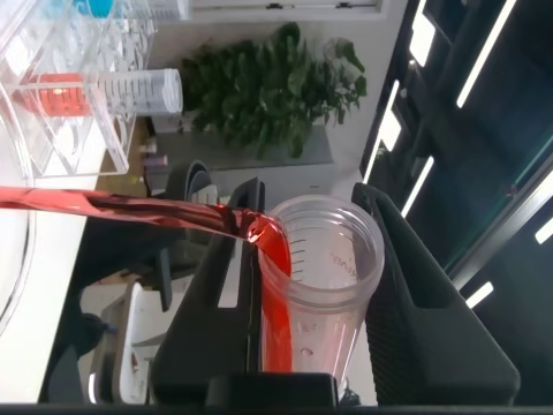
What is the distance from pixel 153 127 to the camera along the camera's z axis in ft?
11.337

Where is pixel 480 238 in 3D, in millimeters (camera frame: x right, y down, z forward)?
(1928, 288, 3486)

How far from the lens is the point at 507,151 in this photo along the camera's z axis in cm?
327.9

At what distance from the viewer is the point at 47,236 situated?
0.309 metres

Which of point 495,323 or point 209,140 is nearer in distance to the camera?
point 209,140

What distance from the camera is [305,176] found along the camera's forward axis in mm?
3461

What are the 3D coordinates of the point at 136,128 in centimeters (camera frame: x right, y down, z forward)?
(-114.4, -64.5, 306.7)

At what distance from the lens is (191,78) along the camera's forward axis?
2.732 meters

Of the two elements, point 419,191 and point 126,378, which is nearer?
point 126,378

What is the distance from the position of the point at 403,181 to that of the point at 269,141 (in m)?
2.587

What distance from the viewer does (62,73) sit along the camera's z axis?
30.1cm

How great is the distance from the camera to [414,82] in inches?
169.94

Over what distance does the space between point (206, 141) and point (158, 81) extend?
3.244m

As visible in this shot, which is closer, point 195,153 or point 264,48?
point 264,48

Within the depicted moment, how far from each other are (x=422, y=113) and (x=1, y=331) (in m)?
4.648

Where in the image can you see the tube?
(319,293)

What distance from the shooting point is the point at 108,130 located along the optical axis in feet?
0.902

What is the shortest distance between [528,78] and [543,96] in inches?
8.33
